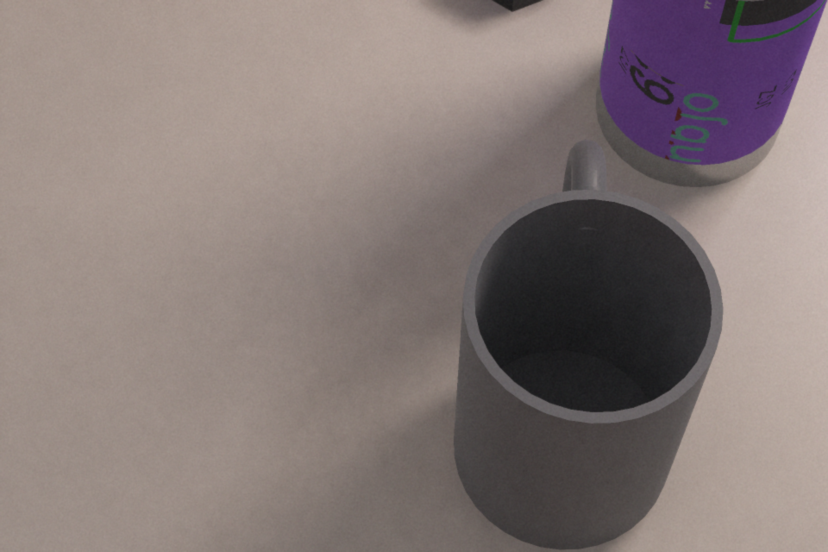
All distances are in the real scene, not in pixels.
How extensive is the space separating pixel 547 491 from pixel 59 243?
0.635 feet

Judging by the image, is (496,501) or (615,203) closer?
(615,203)

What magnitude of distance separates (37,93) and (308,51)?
95 millimetres

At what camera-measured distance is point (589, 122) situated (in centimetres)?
60.2

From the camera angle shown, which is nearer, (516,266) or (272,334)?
(516,266)

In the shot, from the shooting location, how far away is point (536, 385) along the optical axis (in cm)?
55.2

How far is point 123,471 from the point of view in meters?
0.543

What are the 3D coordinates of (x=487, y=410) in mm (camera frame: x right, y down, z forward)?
(20, 36, 468)

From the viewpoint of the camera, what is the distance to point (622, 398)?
0.551 metres

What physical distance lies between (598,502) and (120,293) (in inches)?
6.97

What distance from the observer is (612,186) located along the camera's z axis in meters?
0.590

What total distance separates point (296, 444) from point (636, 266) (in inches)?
4.97

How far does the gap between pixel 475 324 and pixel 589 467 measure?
0.053 metres

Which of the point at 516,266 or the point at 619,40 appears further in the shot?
the point at 619,40

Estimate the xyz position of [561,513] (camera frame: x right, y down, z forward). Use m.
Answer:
(0.043, 0.069, 0.503)

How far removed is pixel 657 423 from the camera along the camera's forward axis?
1.482 ft

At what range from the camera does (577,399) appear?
21.67 inches

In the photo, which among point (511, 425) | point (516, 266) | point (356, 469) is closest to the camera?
point (511, 425)

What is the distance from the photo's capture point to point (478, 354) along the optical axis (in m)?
0.449

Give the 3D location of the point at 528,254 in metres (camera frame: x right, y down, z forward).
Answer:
(0.032, -0.006, 0.491)

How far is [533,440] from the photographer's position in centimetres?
46.1

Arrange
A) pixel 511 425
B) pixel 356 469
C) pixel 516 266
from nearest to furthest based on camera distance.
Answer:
pixel 511 425 → pixel 516 266 → pixel 356 469

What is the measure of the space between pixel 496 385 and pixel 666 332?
0.263 ft
